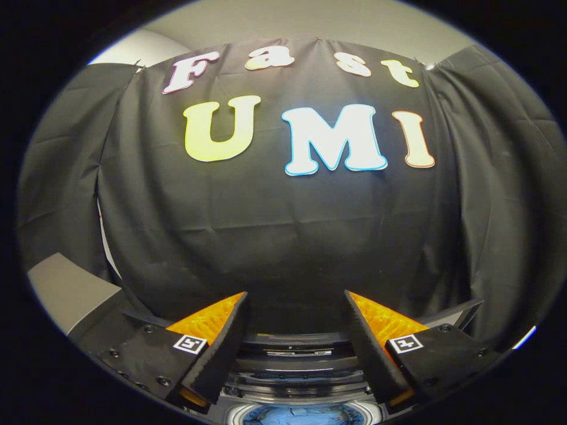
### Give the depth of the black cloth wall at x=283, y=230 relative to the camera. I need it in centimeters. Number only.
66.3

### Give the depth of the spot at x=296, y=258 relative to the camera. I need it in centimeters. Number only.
66.8

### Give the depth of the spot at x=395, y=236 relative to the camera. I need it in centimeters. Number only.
63.6

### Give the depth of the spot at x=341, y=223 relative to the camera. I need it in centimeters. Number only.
63.9

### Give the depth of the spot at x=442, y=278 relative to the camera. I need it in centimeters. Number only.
62.9

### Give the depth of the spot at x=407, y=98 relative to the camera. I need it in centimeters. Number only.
59.0

